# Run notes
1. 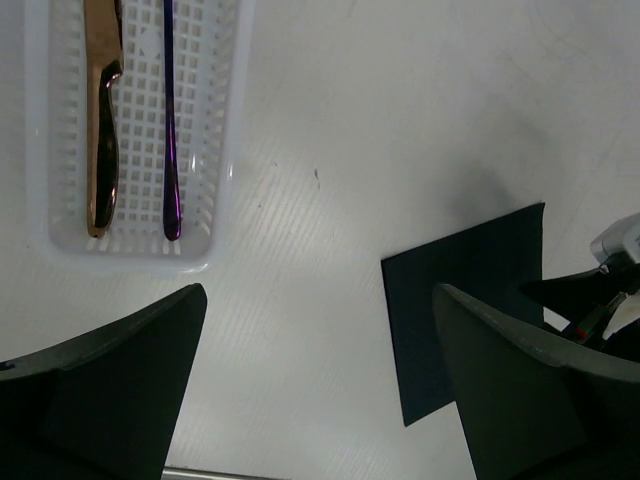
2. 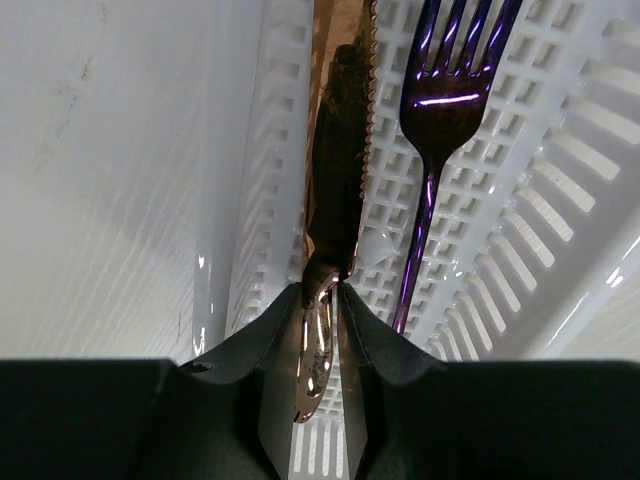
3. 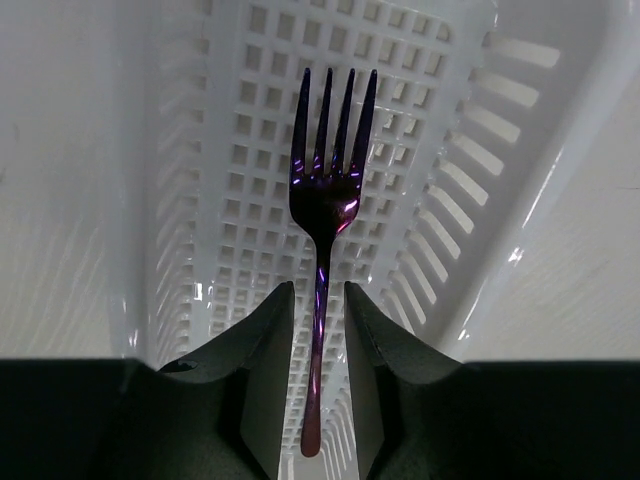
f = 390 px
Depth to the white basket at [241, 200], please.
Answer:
Approximately 133 millimetres
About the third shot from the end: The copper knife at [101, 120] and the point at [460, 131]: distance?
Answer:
Approximately 279 millimetres
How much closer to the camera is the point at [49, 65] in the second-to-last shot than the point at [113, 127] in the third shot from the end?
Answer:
128 millimetres
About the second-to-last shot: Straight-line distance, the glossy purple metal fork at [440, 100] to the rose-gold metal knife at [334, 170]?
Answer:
Approximately 35 millimetres
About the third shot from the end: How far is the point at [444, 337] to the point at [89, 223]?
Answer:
Approximately 225 millimetres
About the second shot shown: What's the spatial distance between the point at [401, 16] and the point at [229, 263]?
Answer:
Approximately 100 millimetres
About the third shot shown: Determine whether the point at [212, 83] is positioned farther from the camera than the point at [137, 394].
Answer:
Yes
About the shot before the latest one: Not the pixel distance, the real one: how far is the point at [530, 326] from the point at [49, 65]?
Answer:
Approximately 159 millimetres
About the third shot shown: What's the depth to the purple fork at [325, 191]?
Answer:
Approximately 127 millimetres
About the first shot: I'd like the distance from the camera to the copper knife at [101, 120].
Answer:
Approximately 236 millimetres
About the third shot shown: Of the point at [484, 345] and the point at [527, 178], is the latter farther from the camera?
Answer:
No
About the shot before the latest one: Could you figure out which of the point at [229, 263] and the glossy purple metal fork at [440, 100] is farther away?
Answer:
The point at [229, 263]
